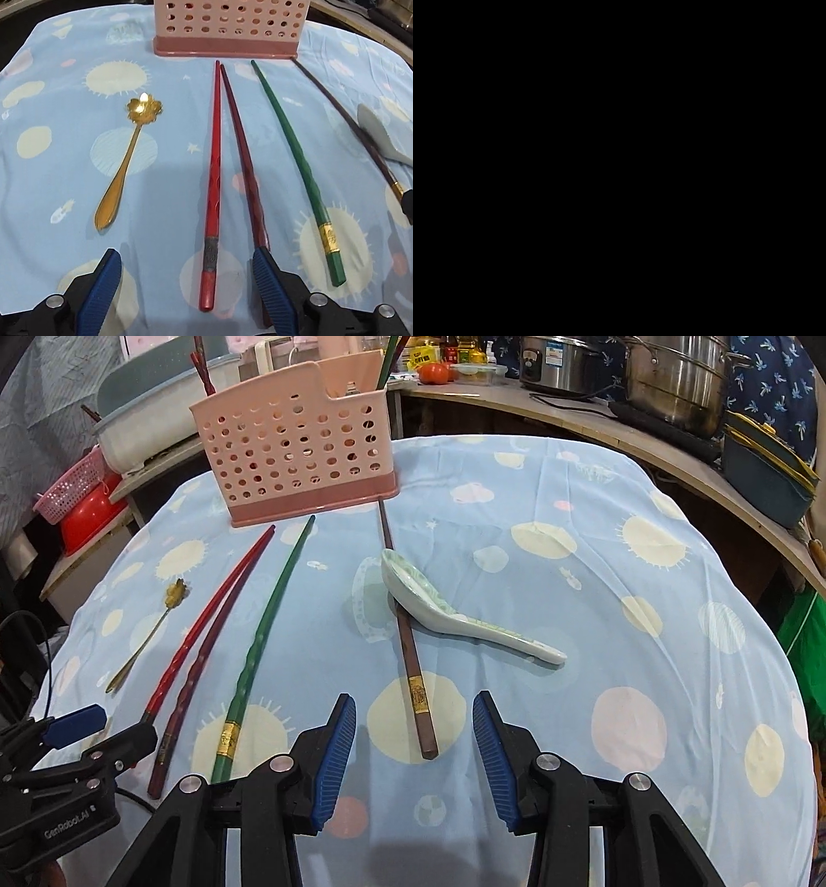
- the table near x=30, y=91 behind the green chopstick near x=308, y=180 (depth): 4.2 cm
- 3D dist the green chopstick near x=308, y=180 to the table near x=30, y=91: 27.2 cm
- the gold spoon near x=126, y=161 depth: 16.4 cm
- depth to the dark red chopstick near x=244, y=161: 17.2 cm
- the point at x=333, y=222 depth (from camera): 14.8 cm
